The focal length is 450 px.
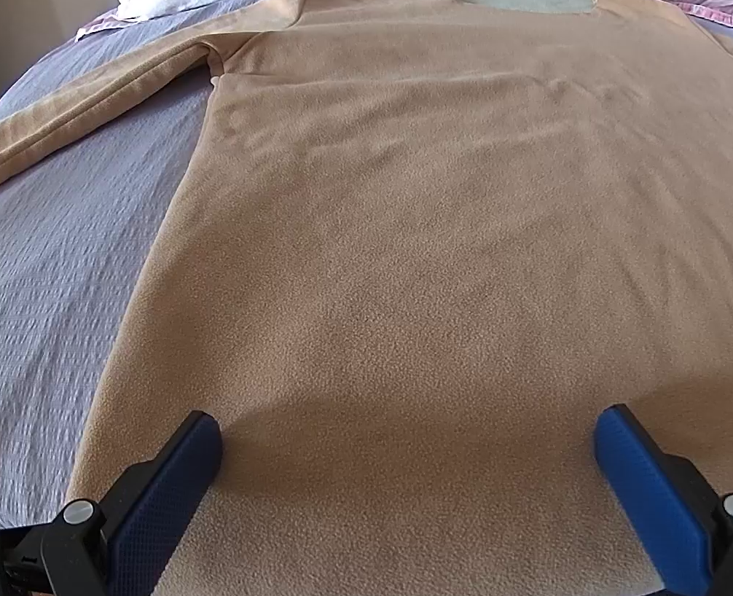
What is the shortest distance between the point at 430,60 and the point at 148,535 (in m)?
0.250

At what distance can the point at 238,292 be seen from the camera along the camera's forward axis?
0.137 m

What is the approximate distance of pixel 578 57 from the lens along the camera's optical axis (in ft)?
0.753

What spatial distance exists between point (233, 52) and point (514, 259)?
0.686ft

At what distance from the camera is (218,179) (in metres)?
0.169

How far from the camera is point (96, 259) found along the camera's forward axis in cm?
15.9

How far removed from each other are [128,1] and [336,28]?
297mm

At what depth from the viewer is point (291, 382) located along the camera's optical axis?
0.120 metres

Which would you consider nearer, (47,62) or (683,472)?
(683,472)

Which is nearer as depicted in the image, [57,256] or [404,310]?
[404,310]

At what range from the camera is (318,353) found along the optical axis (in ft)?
0.407

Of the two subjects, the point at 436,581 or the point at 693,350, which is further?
the point at 693,350

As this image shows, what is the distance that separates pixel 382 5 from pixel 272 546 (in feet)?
1.170

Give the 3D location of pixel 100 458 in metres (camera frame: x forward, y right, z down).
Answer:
(0.105, -0.077, 0.046)

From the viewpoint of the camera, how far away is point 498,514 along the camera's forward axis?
9.5cm

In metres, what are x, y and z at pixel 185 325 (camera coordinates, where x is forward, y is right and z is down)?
(0.130, -0.056, 0.009)

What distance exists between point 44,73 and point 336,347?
45.9cm

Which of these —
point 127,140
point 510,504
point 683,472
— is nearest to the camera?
point 683,472

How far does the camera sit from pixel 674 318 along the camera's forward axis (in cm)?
12.0

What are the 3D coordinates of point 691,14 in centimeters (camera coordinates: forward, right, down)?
(33.5, 37.4, -33.2)

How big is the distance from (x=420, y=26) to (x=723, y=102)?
0.705 feet

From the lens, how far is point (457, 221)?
150 millimetres

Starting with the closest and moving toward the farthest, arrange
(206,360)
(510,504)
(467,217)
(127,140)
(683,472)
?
(683,472)
(510,504)
(206,360)
(467,217)
(127,140)
